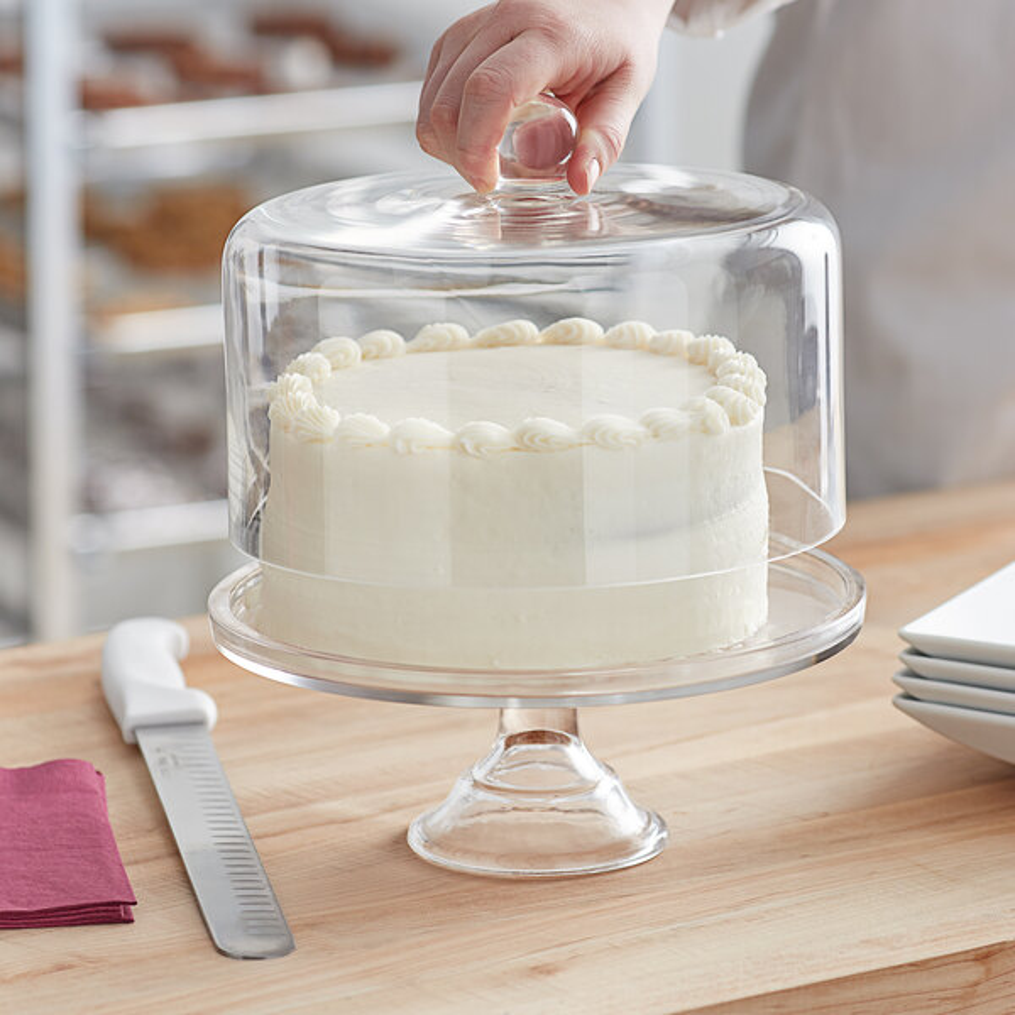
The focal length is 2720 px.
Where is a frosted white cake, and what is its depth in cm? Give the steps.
Location: (518, 496)
Opposite edges: (264, 511), (762, 486)
Apparent size = sqrt((762 - 264)^2 + (511 - 486)^2) = 499 px
Physical size ≈ 23.1 cm
Distance from the camera = focal length * physical size / apparent size = 2720 * 23.1 / 499 = 125.9 cm
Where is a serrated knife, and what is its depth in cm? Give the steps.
Location: (193, 784)
Opposite edges: (126, 621), (261, 956)
Apparent size = sqrt((261 - 126)^2 + (956 - 621)^2) = 361 px
Physical size ≈ 19.0 cm
Distance from the camera = focal length * physical size / apparent size = 2720 * 19.0 / 361 = 143.2 cm
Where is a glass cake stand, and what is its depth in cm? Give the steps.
Location: (538, 723)
Opposite edges: (234, 662), (853, 636)
Apparent size = sqrt((853 - 234)^2 + (662 - 636)^2) = 620 px
Physical size ≈ 30.8 cm
Distance from the camera = focal length * physical size / apparent size = 2720 * 30.8 / 620 = 135.1 cm
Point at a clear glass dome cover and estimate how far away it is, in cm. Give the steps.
Location: (530, 413)
Opposite edges: (230, 444), (839, 383)
Apparent size = sqrt((839 - 230)^2 + (444 - 383)^2) = 612 px
Physical size ≈ 29.3 cm
Distance from the camera = focal length * physical size / apparent size = 2720 * 29.3 / 612 = 130.2 cm
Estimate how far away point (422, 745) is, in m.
1.50
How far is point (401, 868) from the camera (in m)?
1.35
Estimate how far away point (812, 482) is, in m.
1.38
